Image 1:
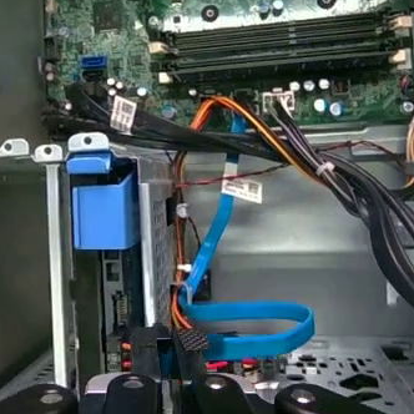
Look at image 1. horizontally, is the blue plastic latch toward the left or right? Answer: left
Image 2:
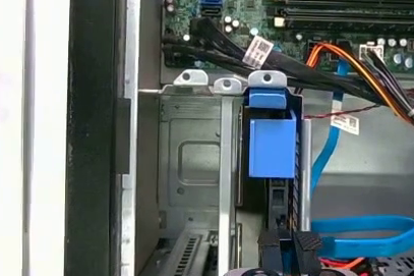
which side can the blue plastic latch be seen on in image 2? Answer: right
